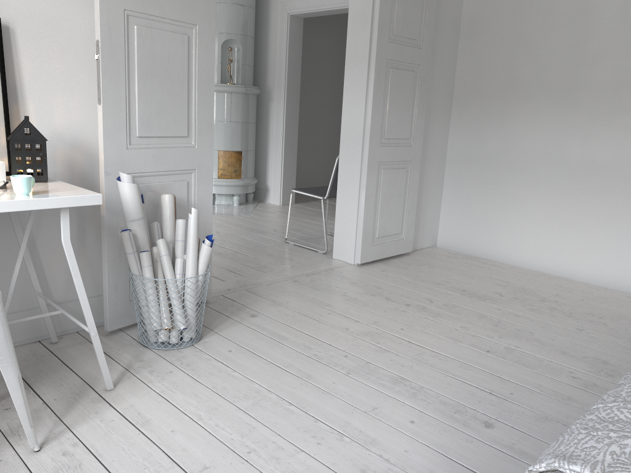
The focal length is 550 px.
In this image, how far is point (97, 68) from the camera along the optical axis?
2350 millimetres

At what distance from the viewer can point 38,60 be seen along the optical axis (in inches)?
90.8

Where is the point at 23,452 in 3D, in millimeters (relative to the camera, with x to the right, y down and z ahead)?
(-923, 688, 1725)

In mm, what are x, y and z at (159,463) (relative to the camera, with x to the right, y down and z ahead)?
(-486, 716, 1708)

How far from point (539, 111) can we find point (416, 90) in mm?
940

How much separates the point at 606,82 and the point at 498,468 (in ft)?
9.99

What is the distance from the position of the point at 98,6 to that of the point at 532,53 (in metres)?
3.15

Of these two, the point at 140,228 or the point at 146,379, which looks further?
the point at 140,228

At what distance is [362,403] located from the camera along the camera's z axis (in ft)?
7.01

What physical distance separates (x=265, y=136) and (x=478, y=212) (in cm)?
292

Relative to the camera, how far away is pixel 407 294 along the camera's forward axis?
137 inches

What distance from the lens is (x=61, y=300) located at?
257 cm

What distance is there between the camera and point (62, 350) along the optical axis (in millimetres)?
2436

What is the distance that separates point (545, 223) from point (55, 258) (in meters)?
3.40

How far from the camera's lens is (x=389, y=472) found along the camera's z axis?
68.0 inches

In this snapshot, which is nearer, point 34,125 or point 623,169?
point 34,125

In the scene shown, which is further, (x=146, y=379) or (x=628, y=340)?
(x=628, y=340)

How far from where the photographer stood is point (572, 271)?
13.4 feet

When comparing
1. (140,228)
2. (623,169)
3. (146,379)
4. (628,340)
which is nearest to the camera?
(146,379)

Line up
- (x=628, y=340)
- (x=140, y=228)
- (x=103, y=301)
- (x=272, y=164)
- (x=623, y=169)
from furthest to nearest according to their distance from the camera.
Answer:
(x=272, y=164) > (x=623, y=169) > (x=628, y=340) > (x=103, y=301) > (x=140, y=228)

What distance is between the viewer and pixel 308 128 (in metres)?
7.67

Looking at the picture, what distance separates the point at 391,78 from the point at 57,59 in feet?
7.48

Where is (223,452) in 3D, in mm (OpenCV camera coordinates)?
(-300, 710, 1780)
